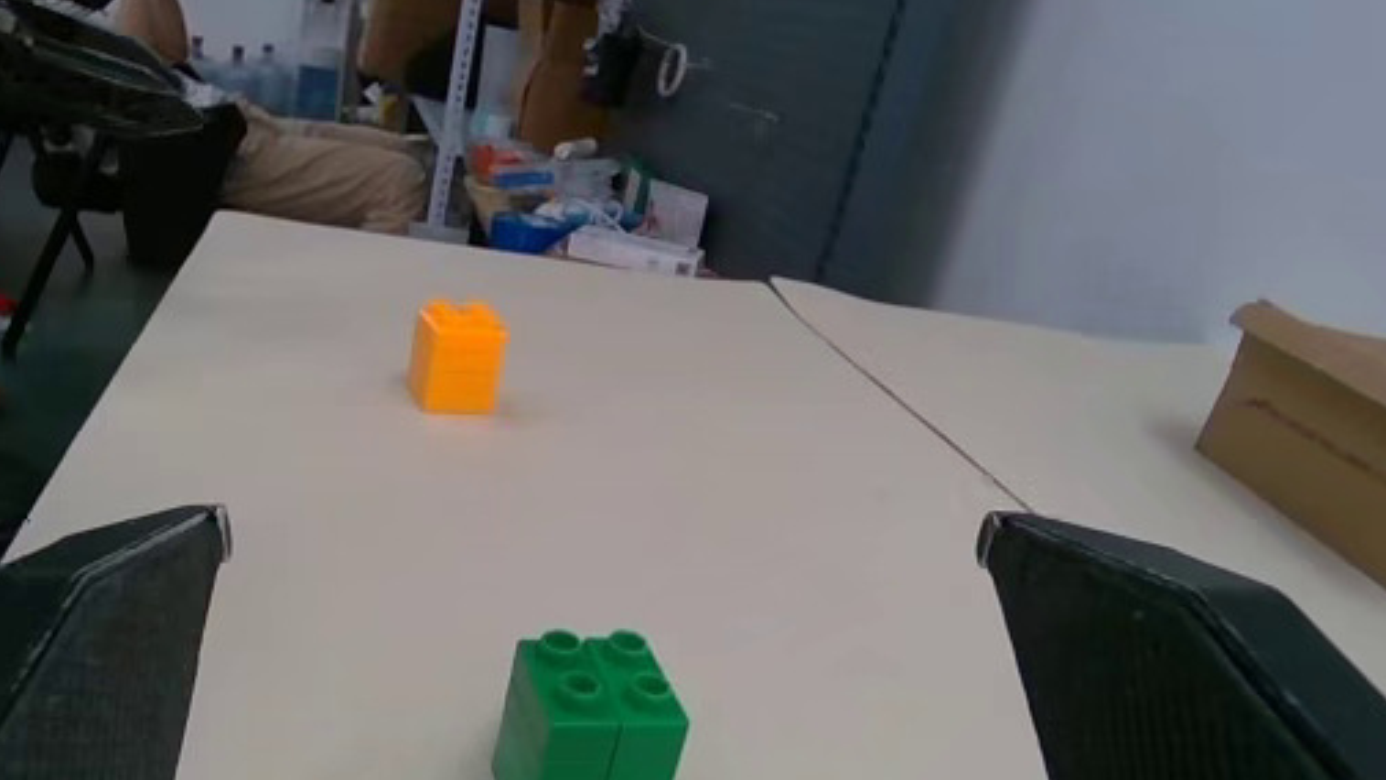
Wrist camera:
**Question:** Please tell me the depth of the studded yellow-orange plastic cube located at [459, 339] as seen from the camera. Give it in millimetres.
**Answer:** approximately 440 millimetres

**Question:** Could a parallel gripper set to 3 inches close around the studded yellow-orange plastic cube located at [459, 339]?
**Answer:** yep

